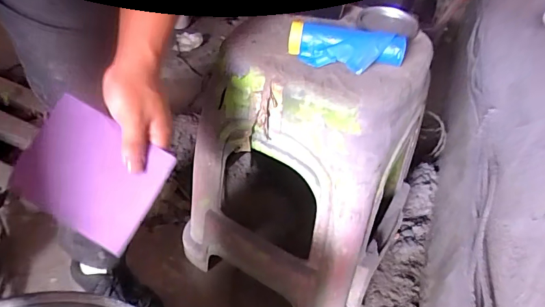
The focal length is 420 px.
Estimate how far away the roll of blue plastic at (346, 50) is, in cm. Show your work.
Edges: (288, 41), (404, 58)
Physical size ≈ 15.9 cm
Size in the image = √((404 − 288)² + (58 − 41)²) = 117 px
Distance from the camera = focal length × physical size / size in the image = 420 × 15.9 / 117 = 57.1 cm
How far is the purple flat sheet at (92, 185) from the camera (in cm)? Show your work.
Edges: (33, 139), (150, 209)
Physical size ≈ 13.8 cm
Size in the image = √((150 − 33)² + (209 − 139)²) = 136 px
Distance from the camera = focal length × physical size / size in the image = 420 × 13.8 / 136 = 42.6 cm
